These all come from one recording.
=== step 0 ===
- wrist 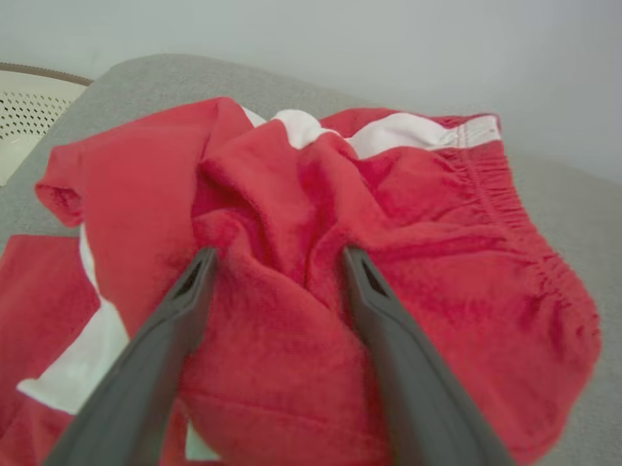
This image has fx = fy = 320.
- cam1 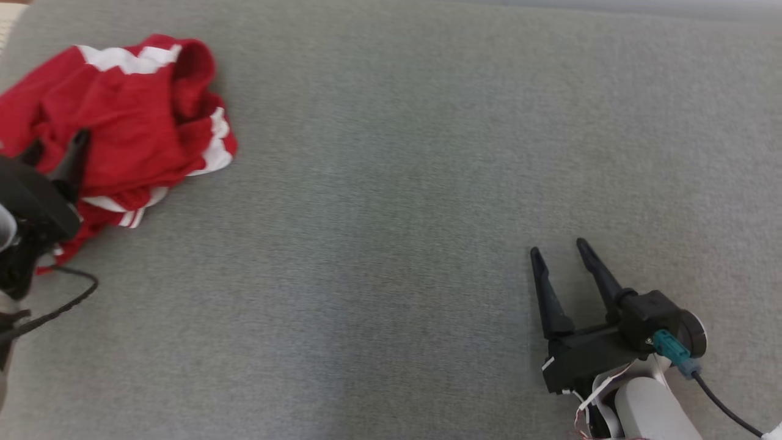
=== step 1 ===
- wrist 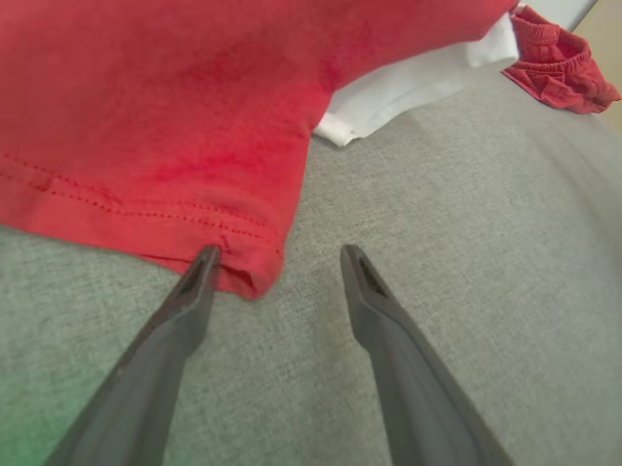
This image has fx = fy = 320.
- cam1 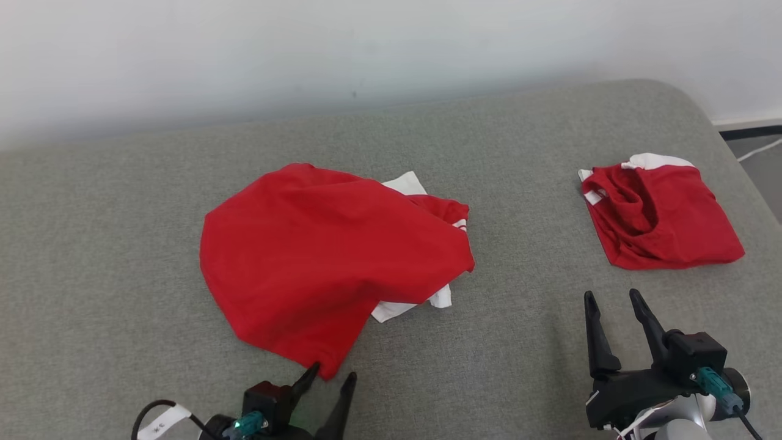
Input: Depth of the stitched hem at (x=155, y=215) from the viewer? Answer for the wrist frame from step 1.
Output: 0.09 meters.
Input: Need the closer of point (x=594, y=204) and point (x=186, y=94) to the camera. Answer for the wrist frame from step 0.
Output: Point (x=186, y=94).
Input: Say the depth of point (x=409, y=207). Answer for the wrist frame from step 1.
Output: 0.15 meters.
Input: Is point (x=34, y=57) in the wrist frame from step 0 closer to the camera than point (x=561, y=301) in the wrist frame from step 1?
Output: No.
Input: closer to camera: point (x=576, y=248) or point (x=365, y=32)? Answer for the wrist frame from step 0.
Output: Point (x=576, y=248).
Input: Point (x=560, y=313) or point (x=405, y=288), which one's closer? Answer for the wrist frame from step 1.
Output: Point (x=405, y=288).
